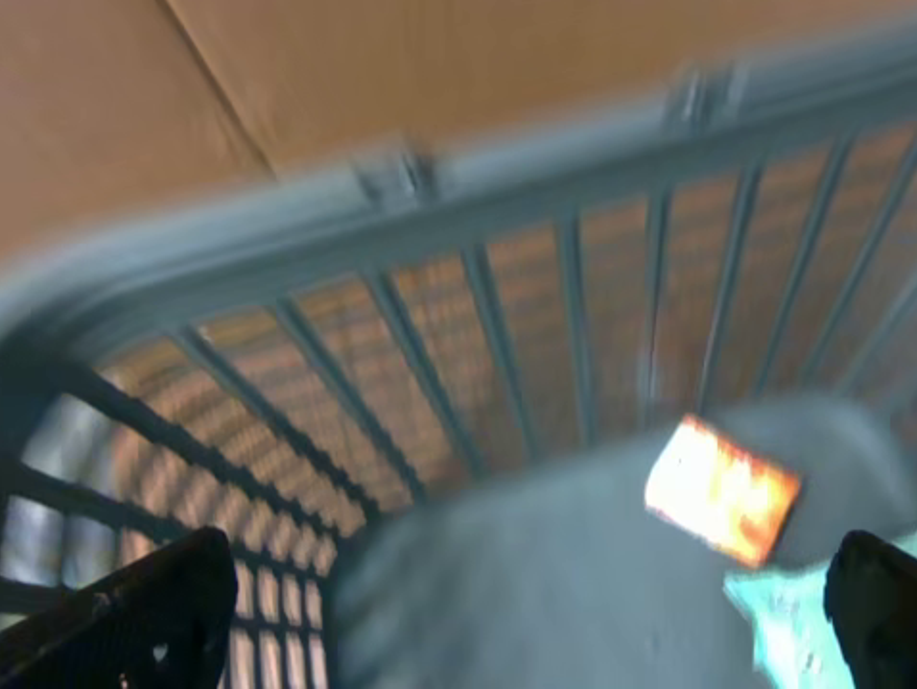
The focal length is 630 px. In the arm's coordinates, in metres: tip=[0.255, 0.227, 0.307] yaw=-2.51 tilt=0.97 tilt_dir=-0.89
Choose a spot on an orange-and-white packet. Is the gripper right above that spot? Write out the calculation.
Orange-and-white packet: pixel (720, 490)
Where the gripper would land: (563, 661)
Offset right in the picture ≈ 0.092 m
Offset up in the picture ≈ 0.086 m
Picture right, in the arm's axes = (cos(yaw), sin(yaw)) = (cos(-2.51), sin(-2.51)) = (-0.807, -0.590)
Picture up, in the arm's axes = (-sin(yaw), cos(yaw)) = (0.590, -0.807)
Move = offset right · picture right + offset up · picture up = 0.092 · (-0.807, -0.590) + 0.086 · (0.590, -0.807) = (-0.024, -0.124) m
New position = tip + move = (0.255, 0.227) + (-0.024, -0.124) = (0.231, 0.103) m
Length of the move = √((-0.024)² + (-0.124)²) = 0.126 m
Lined up (within 0.02 m)? 0.126 ≥ 0.02, so no
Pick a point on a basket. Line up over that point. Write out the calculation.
Basket: pixel (371, 363)
Where the gripper would land: (563, 661)
Offset right in the picture ≈ -0.076 m
Offset up in the picture ≈ 0.105 m
Picture right, in the arm's axes = (cos(yaw), sin(yaw)) = (cos(-2.51), sin(-2.51)) = (-0.807, -0.590)
Picture up, in the arm's axes = (-sin(yaw), cos(yaw)) = (0.590, -0.807)
Move = offset right · picture right + offset up · picture up = -0.076 · (-0.807, -0.590) + 0.105 · (0.590, -0.807) = (0.123, -0.040) m
New position = tip + move = (0.255, 0.227) + (0.123, -0.040) = (0.378, 0.187) m
Length of the move = √(0.123² + (-0.040)²) = 0.129 m
Lined up to begin with (within 0.02 m)? 0.129 ≥ 0.02, so no
